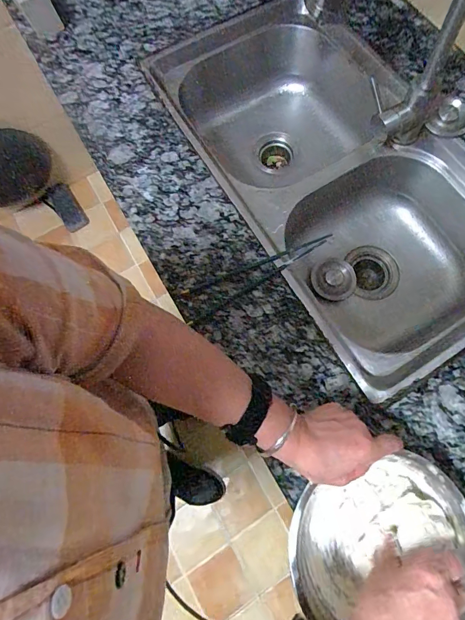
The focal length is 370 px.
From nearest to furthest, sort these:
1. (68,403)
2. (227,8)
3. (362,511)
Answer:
(68,403) → (362,511) → (227,8)

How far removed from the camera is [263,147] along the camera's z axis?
2.751 ft

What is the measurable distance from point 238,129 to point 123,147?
363mm

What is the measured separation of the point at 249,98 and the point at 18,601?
92.1cm

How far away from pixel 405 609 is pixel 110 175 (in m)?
0.66

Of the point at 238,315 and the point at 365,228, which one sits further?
the point at 365,228

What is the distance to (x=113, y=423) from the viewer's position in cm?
26.7

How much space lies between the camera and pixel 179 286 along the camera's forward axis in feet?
1.85

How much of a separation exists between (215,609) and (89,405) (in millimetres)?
1198

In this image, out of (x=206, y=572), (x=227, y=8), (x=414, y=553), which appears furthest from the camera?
(x=206, y=572)

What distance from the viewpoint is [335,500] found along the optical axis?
1.595ft

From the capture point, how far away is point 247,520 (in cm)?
120.8

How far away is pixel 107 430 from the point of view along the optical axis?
25.7 cm

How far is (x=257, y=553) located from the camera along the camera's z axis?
1.19 meters

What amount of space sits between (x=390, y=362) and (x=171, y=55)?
0.71 meters

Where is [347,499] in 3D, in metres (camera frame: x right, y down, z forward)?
(0.144, 0.229, 0.483)

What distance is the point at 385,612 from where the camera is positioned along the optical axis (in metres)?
0.33

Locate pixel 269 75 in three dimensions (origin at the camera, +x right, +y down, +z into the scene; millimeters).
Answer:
(86, -546, 806)

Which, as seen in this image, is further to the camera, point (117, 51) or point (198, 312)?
point (117, 51)

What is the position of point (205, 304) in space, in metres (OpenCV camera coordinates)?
(-0.038, -0.013, 0.554)

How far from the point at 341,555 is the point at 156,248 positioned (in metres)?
0.47

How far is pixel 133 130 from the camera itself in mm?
646

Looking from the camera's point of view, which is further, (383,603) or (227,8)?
(227,8)
